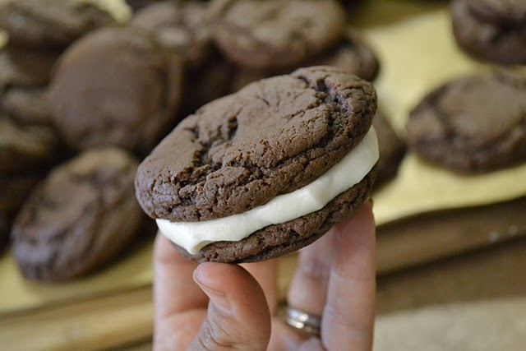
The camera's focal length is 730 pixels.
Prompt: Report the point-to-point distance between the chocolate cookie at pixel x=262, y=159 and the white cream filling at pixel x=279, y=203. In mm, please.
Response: 13 mm

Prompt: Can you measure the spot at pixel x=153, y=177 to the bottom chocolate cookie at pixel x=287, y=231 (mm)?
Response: 41 mm

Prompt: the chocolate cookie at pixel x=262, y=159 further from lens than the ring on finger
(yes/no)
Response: No

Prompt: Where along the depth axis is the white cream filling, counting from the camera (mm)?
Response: 197 mm

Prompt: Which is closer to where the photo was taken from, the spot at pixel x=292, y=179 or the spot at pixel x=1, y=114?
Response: The spot at pixel x=292, y=179

